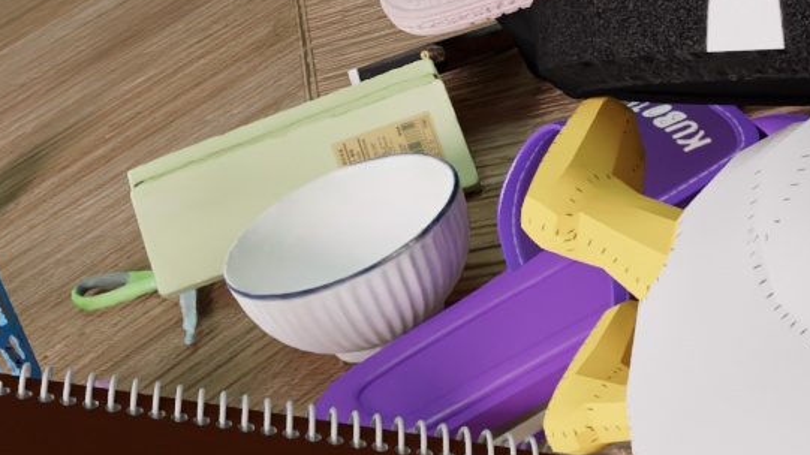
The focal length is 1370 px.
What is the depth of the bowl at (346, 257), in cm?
64.5
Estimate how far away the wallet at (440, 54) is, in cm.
85.2
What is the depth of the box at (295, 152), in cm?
78.5
